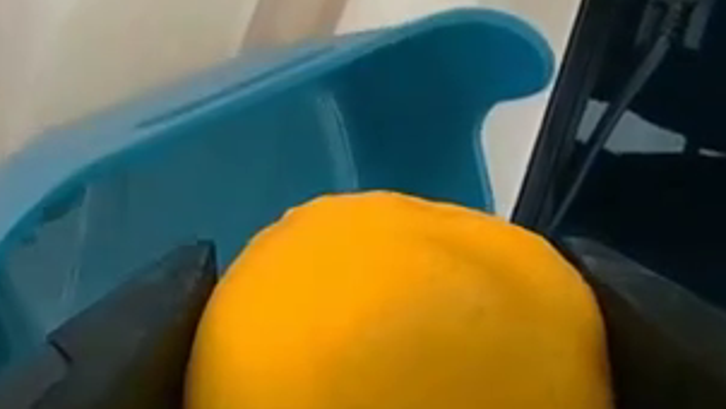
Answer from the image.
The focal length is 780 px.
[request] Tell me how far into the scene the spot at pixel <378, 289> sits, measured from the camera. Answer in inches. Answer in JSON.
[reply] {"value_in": 3.2}
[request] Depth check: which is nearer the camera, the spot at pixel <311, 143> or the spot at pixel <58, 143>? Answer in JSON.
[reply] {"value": "spot at pixel <58, 143>"}
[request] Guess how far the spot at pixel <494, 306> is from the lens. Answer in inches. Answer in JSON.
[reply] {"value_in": 3.3}
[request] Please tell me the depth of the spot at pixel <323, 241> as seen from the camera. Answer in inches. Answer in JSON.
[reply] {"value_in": 3.4}
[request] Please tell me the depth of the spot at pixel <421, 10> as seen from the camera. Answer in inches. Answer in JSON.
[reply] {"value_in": 10.1}
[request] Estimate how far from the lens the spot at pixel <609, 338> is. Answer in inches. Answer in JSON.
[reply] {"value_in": 3.5}
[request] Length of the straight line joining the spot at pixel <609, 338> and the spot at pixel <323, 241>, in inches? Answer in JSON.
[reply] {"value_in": 1.3}
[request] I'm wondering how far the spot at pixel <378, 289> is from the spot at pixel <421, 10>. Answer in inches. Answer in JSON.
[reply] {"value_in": 7.5}
